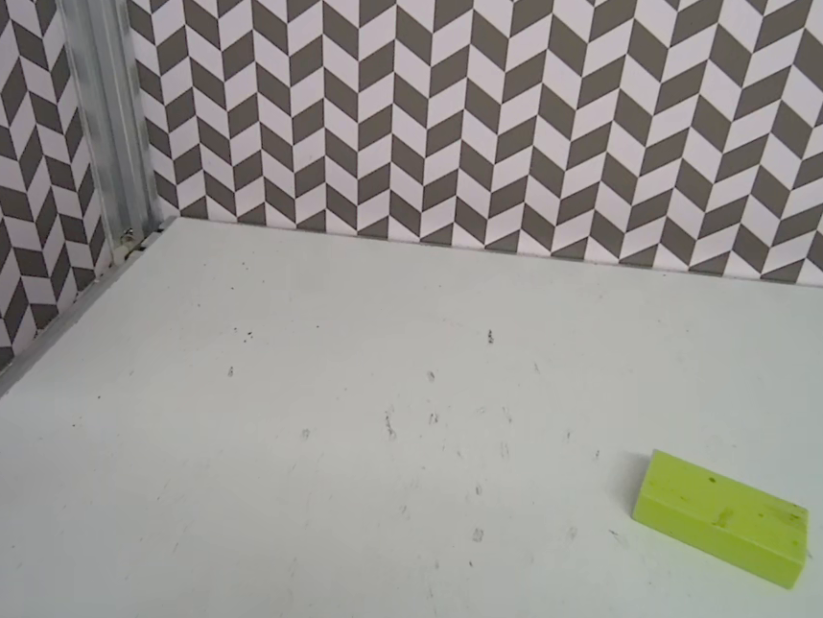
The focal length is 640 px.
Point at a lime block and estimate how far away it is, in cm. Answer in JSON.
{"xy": [721, 519], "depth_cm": 25.9}
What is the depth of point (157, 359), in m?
0.358
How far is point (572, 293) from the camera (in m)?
0.417
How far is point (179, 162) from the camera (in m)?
0.521
